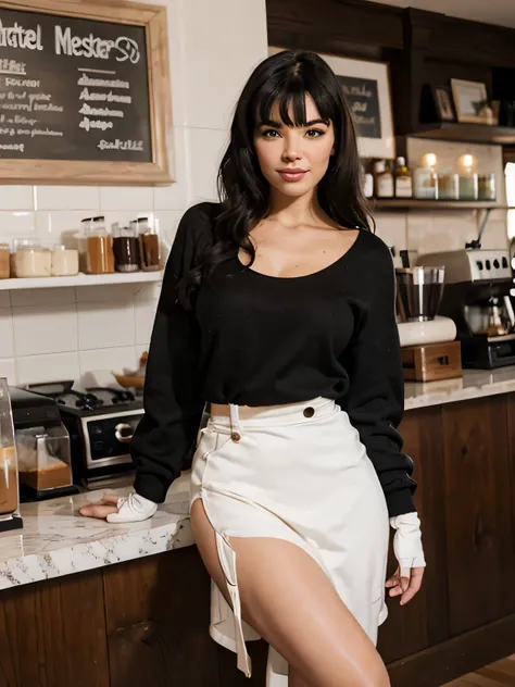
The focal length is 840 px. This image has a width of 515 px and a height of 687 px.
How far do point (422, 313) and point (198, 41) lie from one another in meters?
1.26

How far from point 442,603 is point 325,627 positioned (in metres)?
1.42

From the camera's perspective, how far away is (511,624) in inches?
117

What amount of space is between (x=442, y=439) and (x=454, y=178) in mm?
1838

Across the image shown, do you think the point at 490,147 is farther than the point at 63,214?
Yes

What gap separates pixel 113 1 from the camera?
2.64m

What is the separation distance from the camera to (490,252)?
369 centimetres

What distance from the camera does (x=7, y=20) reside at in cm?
248

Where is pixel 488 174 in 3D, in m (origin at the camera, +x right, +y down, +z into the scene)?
(1.22, -0.89, 4.44)

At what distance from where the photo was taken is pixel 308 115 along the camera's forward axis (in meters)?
1.68

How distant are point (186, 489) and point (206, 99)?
4.43ft

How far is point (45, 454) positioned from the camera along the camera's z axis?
216cm

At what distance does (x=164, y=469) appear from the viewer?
1.85 meters

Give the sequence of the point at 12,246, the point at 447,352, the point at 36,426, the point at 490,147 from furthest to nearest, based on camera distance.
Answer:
the point at 490,147, the point at 447,352, the point at 12,246, the point at 36,426

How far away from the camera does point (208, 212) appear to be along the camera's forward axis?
1825 mm

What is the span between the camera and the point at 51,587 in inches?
69.4

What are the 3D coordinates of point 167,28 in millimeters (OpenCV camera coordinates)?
(-291, -1022, 2732)

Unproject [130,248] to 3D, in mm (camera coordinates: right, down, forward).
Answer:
(-388, -291, 2576)

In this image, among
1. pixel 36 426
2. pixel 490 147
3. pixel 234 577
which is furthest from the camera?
pixel 490 147

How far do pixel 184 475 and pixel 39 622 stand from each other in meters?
0.68

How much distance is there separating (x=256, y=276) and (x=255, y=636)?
755 mm

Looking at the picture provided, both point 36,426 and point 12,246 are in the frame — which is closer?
point 36,426

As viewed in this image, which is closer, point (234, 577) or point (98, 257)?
point (234, 577)
